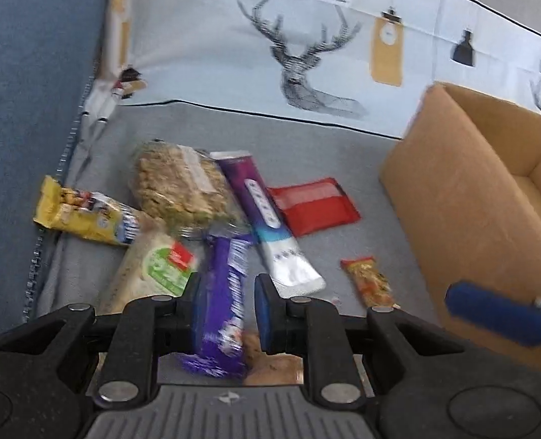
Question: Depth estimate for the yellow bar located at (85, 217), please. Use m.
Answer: 0.241

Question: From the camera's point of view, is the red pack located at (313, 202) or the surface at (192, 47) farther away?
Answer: surface at (192, 47)

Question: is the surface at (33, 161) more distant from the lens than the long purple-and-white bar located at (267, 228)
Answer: no

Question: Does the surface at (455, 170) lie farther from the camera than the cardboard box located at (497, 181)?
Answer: yes

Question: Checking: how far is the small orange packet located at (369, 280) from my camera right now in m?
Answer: 0.300

